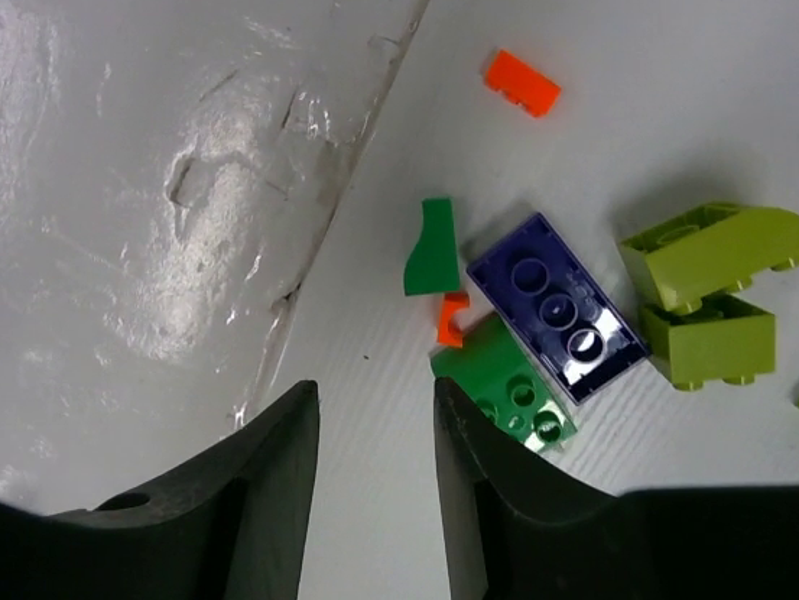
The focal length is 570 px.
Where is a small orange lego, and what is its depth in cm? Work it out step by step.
Location: (523, 86)
Endpoints: (491, 64), (552, 104)
Span in the image = √((552 - 491)² + (104 - 64)²) = 73 px
Actual span ≈ 2.3 cm
Distance from the camera = focal length · actual span / span in the image = 570 · 2.3 / 73 = 18.0 cm
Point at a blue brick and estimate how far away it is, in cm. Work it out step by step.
Location: (532, 278)
Endpoints: (501, 240), (612, 378)
Span in the image = √((612 - 501)² + (378 - 240)²) = 177 px
Actual span ≈ 6.3 cm
Distance from the camera = focal length · actual span / span in the image = 570 · 6.3 / 177 = 20.3 cm
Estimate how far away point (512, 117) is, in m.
0.192
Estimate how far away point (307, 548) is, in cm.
24.6
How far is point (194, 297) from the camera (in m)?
0.217
